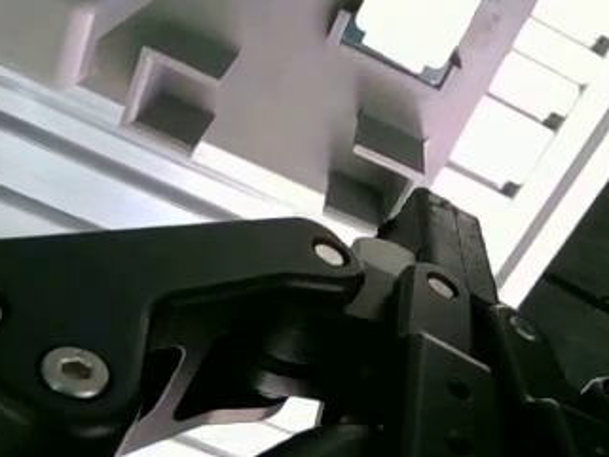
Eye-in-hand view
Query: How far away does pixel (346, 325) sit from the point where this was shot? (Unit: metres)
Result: It's roughly 0.110 metres from the lens.
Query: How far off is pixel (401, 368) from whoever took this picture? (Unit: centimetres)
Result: Somewhere near 9.4 centimetres.
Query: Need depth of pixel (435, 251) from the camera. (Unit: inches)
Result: The camera is 5.5 inches from pixel (435, 251).
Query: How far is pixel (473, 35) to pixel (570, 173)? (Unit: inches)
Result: roughly 3.4 inches
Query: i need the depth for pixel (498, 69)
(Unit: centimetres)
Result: About 33.8 centimetres from the camera.
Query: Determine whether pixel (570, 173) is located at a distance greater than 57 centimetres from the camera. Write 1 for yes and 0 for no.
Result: 0
